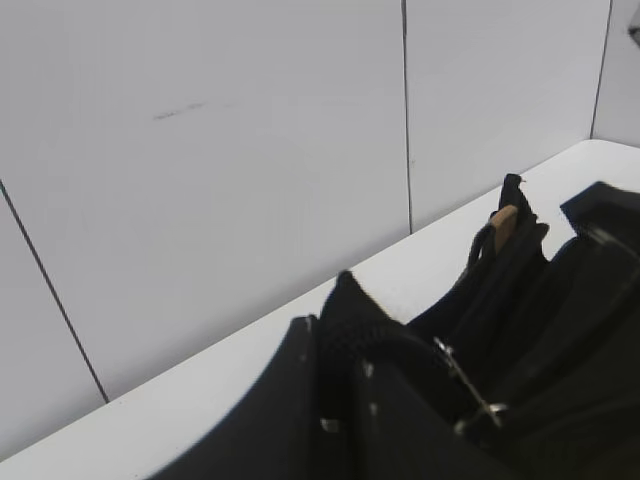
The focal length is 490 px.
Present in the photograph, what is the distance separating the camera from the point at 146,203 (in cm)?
42.0

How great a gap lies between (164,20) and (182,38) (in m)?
0.02

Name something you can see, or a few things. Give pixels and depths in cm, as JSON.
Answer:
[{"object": "pale panelled wall", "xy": [251, 150], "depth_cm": 46.3}]

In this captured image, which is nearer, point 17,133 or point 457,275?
point 17,133

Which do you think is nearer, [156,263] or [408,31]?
[156,263]

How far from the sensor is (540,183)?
716 millimetres

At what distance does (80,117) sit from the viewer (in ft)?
1.20

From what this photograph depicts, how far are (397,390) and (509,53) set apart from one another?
25.56 inches

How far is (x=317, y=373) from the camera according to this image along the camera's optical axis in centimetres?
9.5

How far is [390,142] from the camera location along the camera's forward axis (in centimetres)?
57.0

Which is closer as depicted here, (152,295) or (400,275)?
(152,295)

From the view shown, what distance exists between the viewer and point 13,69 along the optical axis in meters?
0.33

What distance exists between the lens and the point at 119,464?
39.0 centimetres

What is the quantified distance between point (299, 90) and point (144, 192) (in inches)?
6.79

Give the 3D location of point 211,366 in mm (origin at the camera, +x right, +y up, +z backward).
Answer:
(-103, -136, -469)

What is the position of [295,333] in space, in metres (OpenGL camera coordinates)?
(-0.005, -0.024, -0.107)

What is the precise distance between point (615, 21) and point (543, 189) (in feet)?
0.94

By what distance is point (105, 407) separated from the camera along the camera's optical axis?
0.45m
